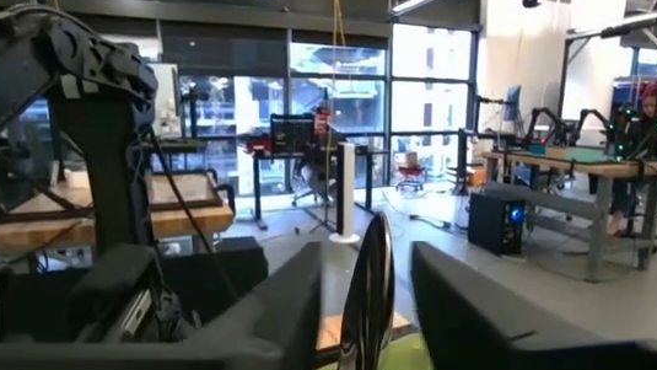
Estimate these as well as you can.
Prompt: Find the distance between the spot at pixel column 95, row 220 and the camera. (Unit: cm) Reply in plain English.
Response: The spot at pixel column 95, row 220 appears at a camera distance of 38.8cm.

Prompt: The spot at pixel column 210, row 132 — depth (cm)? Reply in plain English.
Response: In this image, the depth of the spot at pixel column 210, row 132 is roughly 453.2cm.

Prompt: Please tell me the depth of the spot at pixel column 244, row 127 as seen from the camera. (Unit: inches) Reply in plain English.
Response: Relative to the camera, the spot at pixel column 244, row 127 sits at a depth of 182.3in.

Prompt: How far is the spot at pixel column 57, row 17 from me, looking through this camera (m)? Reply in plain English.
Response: The z-distance from the camera to the spot at pixel column 57, row 17 is 0.283m.

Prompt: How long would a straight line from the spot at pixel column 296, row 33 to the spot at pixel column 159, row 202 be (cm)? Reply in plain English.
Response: In the real scene, the spot at pixel column 296, row 33 and the spot at pixel column 159, row 202 are separated by 374.2cm, point to point.

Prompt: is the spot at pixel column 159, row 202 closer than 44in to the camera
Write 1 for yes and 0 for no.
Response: 0

